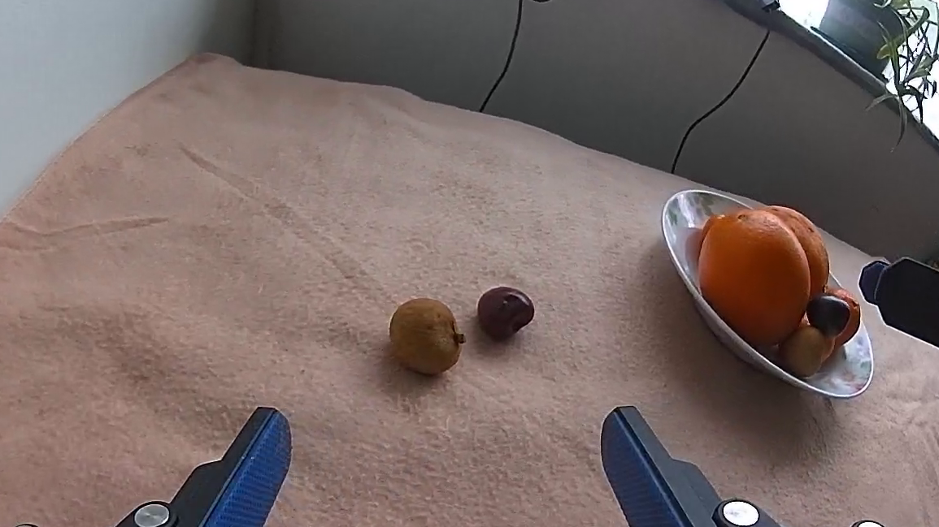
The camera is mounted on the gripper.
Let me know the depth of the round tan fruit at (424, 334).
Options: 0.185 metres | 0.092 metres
0.185 metres
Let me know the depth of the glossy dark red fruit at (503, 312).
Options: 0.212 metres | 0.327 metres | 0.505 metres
0.212 metres
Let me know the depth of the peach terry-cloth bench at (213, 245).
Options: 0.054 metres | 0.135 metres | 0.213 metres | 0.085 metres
0.213 metres
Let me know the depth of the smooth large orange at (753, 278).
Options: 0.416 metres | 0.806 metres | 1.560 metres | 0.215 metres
0.215 metres
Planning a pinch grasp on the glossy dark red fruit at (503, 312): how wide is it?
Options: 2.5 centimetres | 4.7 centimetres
2.5 centimetres
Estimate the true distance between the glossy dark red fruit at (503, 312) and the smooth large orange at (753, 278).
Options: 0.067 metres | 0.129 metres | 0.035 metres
0.129 metres
